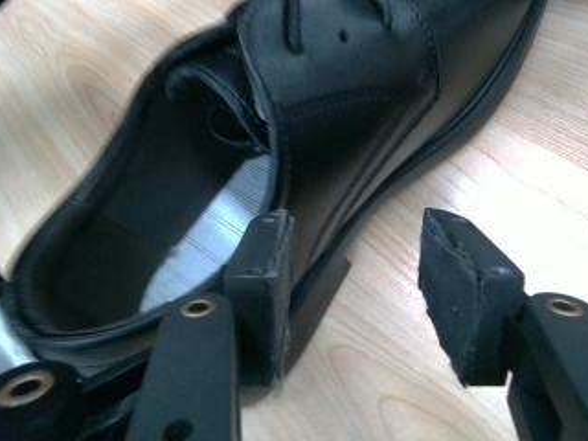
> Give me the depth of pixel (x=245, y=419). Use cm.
17.9 centimeters
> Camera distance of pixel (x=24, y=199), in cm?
29.9 centimeters
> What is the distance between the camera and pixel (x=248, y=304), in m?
0.071 meters
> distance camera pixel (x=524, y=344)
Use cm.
6.8 centimeters
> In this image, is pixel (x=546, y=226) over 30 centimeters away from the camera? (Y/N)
N
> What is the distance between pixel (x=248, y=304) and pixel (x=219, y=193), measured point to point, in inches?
6.3 inches
